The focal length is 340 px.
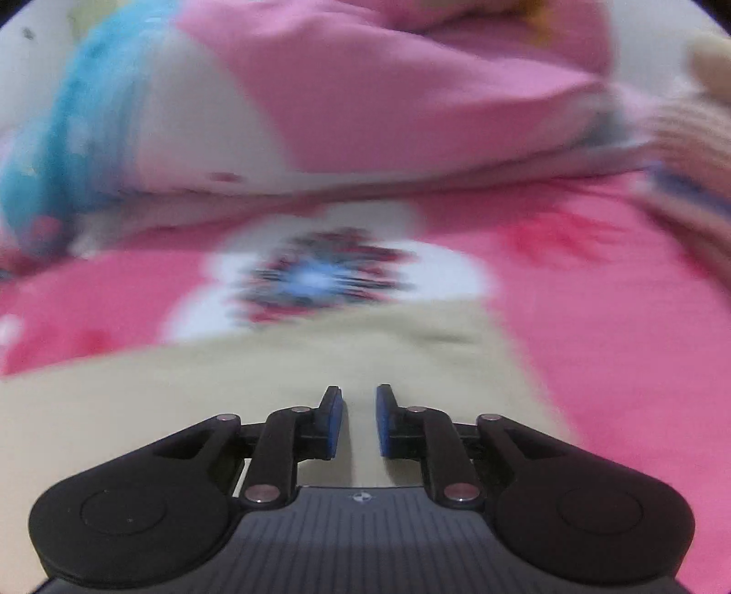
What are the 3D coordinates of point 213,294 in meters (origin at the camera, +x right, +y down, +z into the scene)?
(-0.119, -0.015, 0.256)

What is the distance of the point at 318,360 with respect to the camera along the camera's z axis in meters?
0.16

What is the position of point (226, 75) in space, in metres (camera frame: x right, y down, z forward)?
(-0.095, -0.165, 0.182)

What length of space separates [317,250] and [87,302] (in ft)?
0.94

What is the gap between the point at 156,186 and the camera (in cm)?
30.2

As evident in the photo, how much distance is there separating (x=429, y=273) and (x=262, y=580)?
0.683 feet

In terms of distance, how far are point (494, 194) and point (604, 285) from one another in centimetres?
14.0

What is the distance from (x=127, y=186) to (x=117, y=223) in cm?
13.0

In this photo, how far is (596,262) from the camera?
206 mm

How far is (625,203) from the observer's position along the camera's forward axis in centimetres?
25.4

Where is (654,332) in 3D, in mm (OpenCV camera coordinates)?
(179, 12, 153)

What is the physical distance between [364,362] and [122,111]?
0.997 feet

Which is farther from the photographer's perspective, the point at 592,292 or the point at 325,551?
the point at 592,292

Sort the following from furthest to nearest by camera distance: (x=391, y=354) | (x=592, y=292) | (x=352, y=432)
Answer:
1. (x=592, y=292)
2. (x=391, y=354)
3. (x=352, y=432)

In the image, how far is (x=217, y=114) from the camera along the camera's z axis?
21.1 centimetres

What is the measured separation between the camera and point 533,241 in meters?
0.23

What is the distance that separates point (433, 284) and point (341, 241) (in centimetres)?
9.0

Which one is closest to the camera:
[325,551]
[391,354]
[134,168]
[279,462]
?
[325,551]

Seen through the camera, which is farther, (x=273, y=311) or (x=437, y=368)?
(x=273, y=311)

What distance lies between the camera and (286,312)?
0.728 ft

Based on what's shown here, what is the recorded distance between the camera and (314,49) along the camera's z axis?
0.553 feet

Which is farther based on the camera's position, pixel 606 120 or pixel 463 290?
pixel 606 120

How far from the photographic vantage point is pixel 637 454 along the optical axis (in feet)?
0.35
